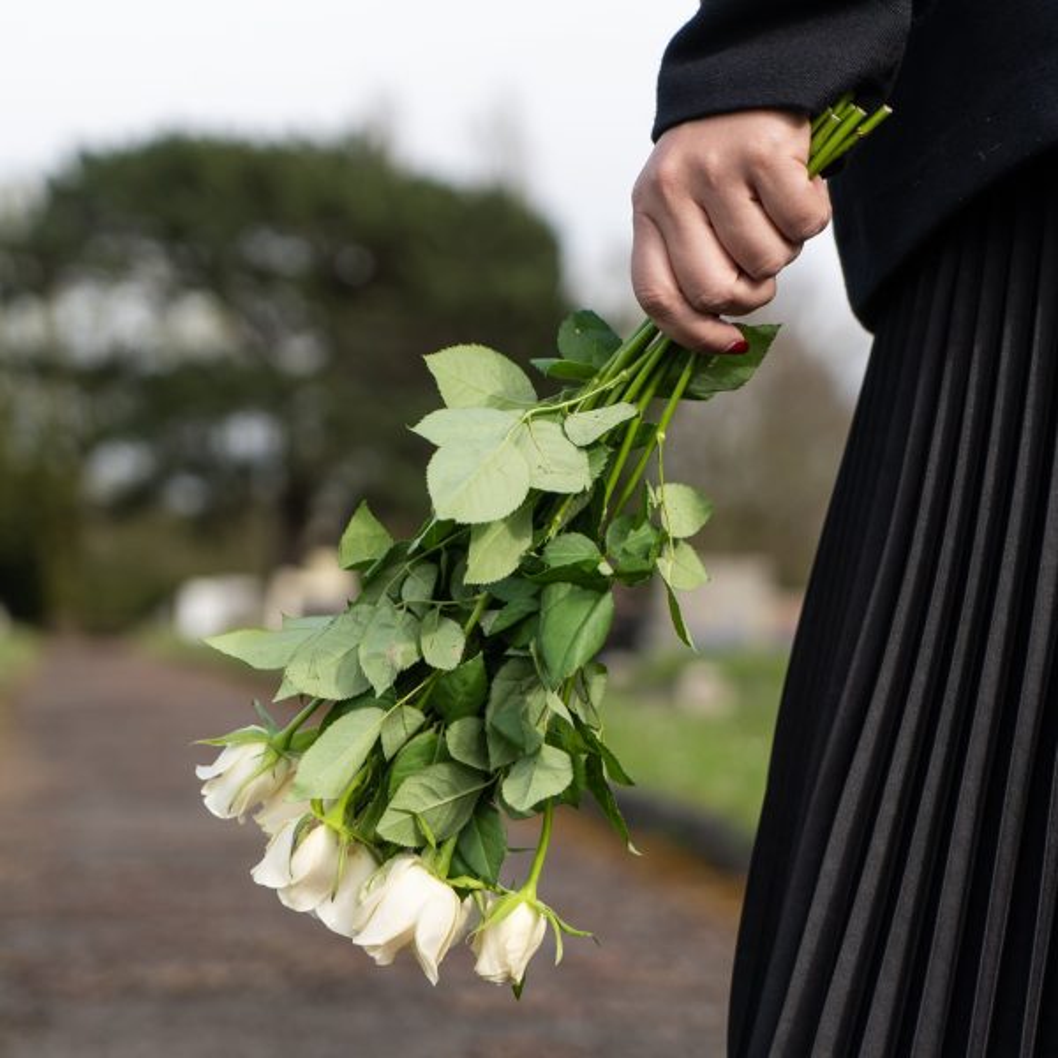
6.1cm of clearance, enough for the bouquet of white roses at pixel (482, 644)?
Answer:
no
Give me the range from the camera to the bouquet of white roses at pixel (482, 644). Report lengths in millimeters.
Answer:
993
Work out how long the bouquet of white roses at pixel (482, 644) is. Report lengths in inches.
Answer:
15.0
